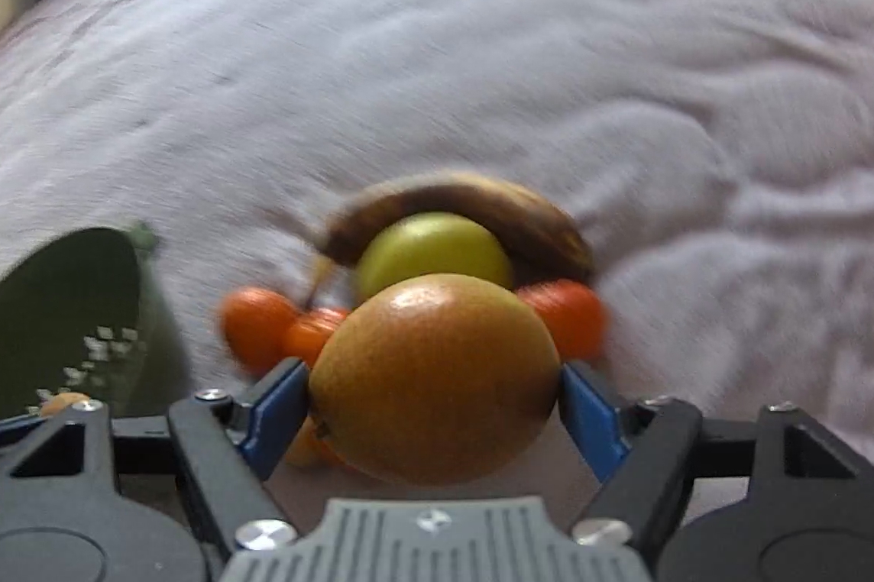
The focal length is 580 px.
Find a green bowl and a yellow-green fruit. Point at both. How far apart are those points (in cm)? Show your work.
Green bowl: at (81, 318), depth ≈ 33.4 cm
Yellow-green fruit: at (425, 242), depth ≈ 26.4 cm
Difference across the image ≈ 24.2 cm
Depth difference = 33.4 - 26.4 = 7.0 cm
Straight-line distance = √(difference across the image² + depth difference²) = √(24.2² + 7.0²) = 25.2 cm
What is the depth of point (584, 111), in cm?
35.7
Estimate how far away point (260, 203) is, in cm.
39.2
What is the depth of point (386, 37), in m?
0.495
